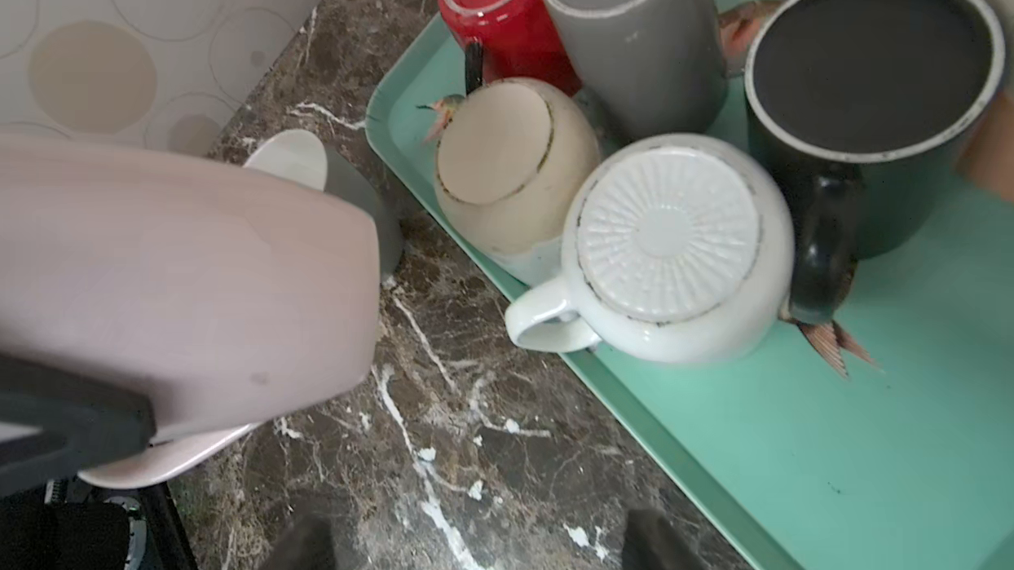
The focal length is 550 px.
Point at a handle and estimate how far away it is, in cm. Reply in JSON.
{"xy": [824, 245], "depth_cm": 20.1}
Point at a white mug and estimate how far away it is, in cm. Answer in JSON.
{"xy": [677, 242], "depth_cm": 21.9}
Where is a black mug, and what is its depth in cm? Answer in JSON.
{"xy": [879, 55], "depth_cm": 20.1}
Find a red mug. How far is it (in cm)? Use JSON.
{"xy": [492, 4], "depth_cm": 31.8}
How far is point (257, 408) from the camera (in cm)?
15.3
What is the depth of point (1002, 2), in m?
0.197
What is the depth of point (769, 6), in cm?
33.2
